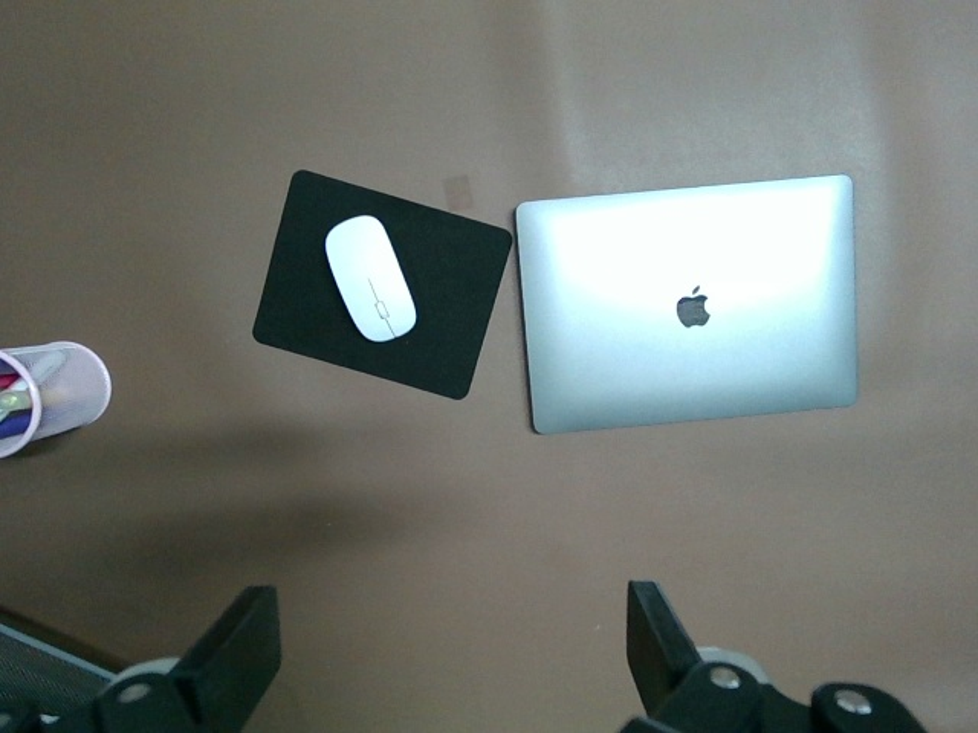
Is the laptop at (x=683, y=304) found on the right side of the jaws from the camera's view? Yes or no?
yes
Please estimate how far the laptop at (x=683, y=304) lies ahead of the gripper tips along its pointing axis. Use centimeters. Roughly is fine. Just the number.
38
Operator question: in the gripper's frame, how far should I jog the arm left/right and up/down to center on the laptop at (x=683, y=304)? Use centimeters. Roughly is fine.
right by 18; up by 9
